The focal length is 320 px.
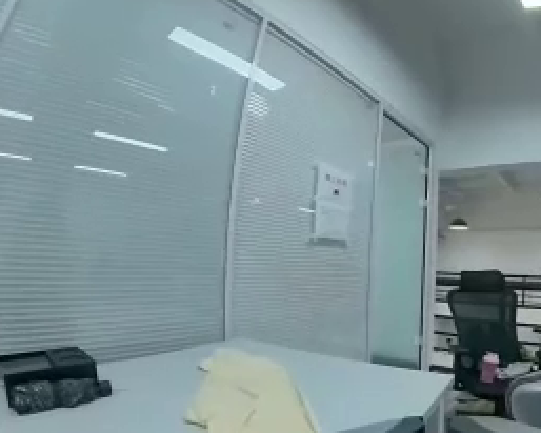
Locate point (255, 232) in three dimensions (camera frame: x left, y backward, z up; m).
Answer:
(0.072, -1.645, -0.076)

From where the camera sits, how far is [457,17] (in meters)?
2.533

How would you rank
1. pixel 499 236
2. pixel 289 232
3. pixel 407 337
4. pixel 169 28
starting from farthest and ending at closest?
pixel 499 236 > pixel 407 337 > pixel 289 232 > pixel 169 28

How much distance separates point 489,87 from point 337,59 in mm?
1759

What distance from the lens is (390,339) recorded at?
2.282 m

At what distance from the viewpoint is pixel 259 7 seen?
1.680 meters

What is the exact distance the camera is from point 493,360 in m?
1.225

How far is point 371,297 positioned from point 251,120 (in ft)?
4.514

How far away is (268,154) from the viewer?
1723 mm

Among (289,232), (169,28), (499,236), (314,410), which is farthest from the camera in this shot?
(499,236)

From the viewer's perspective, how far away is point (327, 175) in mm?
1971

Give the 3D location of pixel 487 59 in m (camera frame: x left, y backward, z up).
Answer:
(-2.013, -2.652, 1.749)

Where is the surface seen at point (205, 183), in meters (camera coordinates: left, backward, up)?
(0.282, -1.507, 0.141)

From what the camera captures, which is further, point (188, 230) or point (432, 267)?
point (432, 267)

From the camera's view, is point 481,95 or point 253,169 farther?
point 481,95

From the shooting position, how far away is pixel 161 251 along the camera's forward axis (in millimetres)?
1369

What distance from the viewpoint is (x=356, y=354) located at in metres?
1.990

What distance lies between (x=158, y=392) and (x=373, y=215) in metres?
1.788

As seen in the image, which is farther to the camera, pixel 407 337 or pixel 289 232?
pixel 407 337

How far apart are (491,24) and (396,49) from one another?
1085mm

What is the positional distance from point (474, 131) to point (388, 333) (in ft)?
6.978

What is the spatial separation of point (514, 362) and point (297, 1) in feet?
8.560

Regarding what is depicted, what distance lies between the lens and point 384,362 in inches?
86.90
